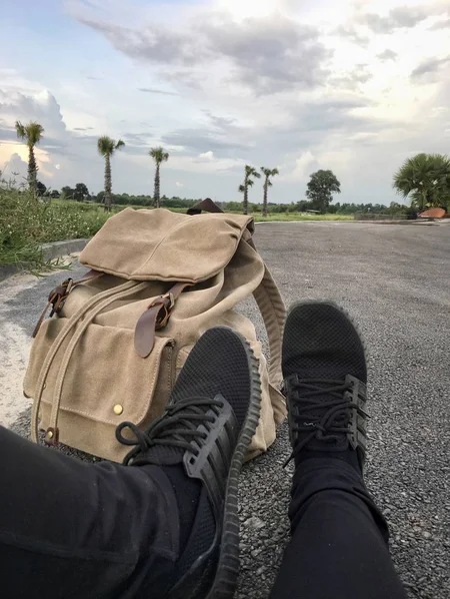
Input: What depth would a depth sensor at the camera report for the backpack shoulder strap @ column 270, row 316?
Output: 135.0 centimetres
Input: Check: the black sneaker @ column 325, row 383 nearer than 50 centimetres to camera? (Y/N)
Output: N
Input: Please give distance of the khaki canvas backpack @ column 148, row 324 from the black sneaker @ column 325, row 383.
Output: 25.8 centimetres
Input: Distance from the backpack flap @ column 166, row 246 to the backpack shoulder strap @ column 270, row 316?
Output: 23.2 centimetres
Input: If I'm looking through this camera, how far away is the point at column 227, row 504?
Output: 91.6 centimetres
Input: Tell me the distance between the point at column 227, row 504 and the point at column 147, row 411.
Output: 19.4 centimetres
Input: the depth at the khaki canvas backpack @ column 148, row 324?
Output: 108.3 centimetres
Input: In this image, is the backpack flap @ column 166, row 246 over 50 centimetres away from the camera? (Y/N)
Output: Y
